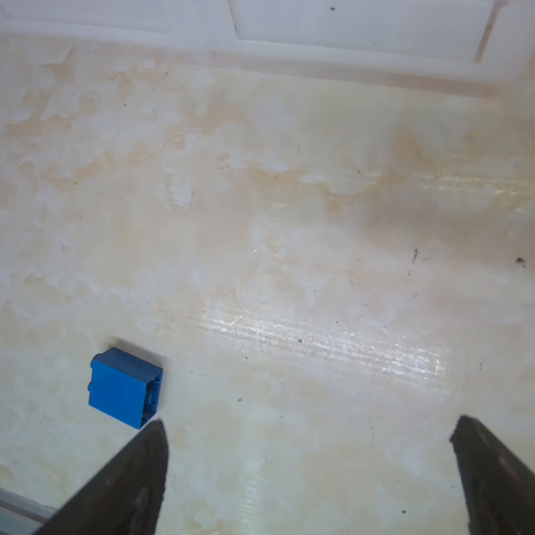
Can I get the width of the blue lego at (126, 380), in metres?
around 0.043 metres

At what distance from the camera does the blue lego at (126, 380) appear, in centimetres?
around 20.6 centimetres

